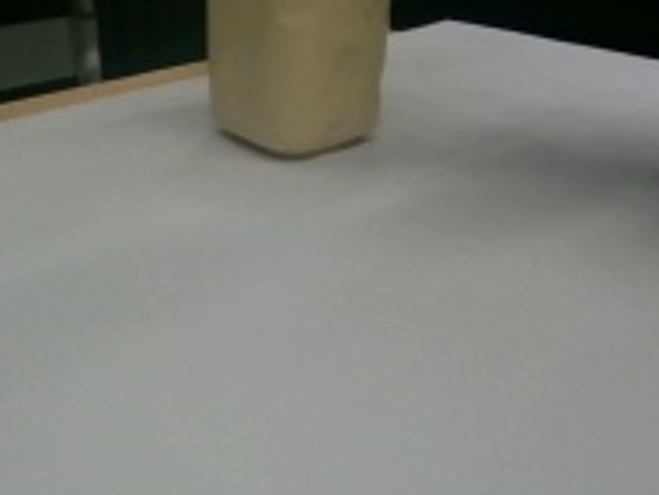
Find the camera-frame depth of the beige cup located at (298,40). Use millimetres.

399 mm.

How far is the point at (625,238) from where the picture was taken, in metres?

Somewhere near 0.364 m.

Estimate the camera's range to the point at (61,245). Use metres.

That's 0.327 m.

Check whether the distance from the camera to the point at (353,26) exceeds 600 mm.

No

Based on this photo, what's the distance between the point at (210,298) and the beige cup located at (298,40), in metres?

About 0.167 m apart.

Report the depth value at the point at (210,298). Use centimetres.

I'd estimate 29.7 cm.

